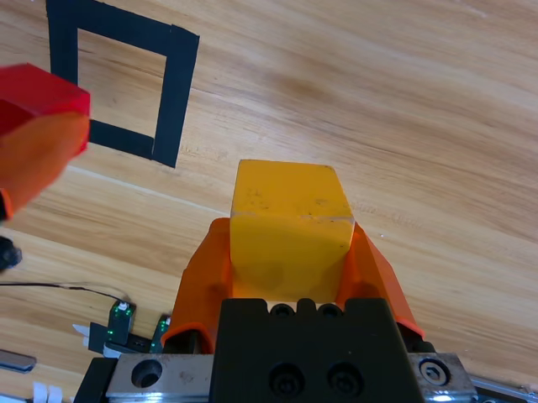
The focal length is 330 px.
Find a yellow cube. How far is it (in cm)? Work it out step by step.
Pixel: (292, 222)
Edge pixels: (231, 227), (351, 236)
Span in the image = √((351 − 231)² + (236 − 227)²) = 120 px
Actual span ≈ 4.3 cm
Distance = focal length × actual span ÷ span in the image = 330 × 4.3 ÷ 120 = 11.8 cm
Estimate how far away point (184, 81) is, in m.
0.234
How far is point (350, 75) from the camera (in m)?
0.223
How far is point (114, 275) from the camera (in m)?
0.339
